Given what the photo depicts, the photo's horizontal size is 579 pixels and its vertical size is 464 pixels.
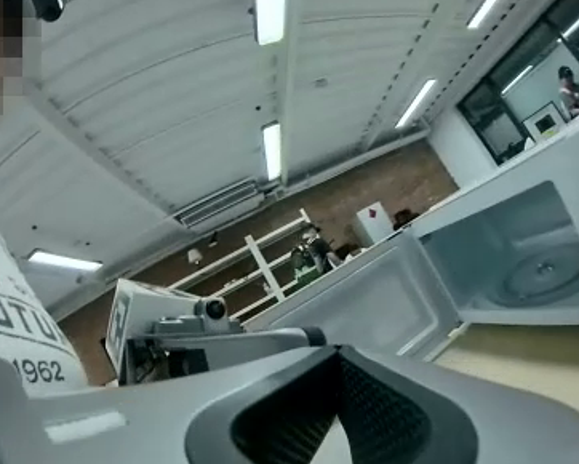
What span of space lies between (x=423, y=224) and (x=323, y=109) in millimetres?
3691

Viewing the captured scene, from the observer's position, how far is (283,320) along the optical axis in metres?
0.432

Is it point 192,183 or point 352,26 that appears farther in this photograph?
point 192,183

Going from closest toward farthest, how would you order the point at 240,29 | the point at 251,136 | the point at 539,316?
the point at 539,316
the point at 240,29
the point at 251,136

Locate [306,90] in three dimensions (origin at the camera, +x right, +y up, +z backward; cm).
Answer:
(16.0, 190.6, -301.5)

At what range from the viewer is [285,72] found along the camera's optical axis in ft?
7.820

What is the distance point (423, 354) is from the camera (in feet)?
1.380

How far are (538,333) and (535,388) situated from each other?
11.7 cm

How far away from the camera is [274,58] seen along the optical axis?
7.622ft

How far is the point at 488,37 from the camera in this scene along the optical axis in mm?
2779

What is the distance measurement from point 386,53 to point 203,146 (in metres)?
2.841

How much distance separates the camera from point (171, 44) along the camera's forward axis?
171.8 cm

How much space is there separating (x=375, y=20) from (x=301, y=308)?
3.259 meters

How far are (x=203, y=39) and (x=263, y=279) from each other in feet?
11.928

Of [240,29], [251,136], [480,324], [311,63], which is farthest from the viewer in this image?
[251,136]

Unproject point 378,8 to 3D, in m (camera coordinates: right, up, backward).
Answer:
(0.839, 2.515, -2.006)

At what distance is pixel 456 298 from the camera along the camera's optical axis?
0.438m

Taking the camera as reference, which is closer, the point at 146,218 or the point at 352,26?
the point at 352,26

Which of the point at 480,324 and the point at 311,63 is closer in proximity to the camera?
the point at 480,324

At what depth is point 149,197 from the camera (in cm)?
337.4

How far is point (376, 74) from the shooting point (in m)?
3.174

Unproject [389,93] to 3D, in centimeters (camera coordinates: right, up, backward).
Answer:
(170.8, 255.2, -377.9)

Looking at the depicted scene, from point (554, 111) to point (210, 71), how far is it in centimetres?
381.5
